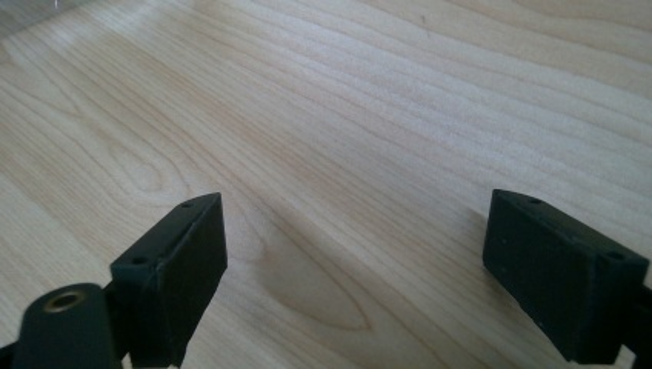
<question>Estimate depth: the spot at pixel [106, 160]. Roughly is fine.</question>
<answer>0.13 m.</answer>
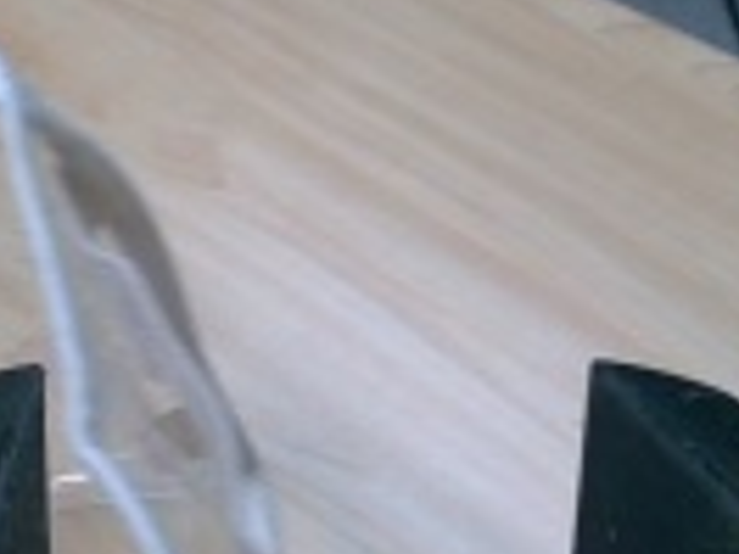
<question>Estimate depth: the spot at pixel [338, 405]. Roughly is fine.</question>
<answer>0.43 m.</answer>
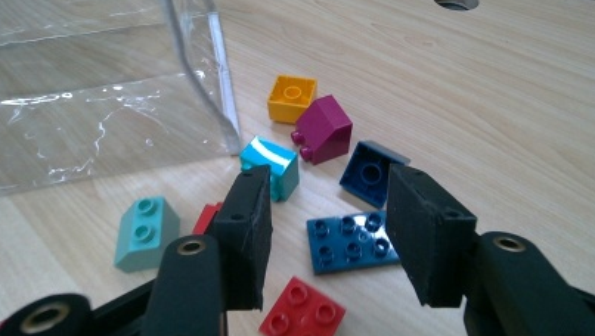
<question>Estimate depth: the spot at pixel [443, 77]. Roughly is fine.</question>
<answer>0.28 m.</answer>
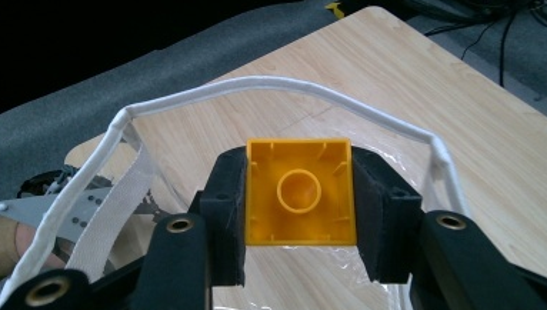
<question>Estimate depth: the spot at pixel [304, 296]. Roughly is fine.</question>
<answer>0.33 m.</answer>
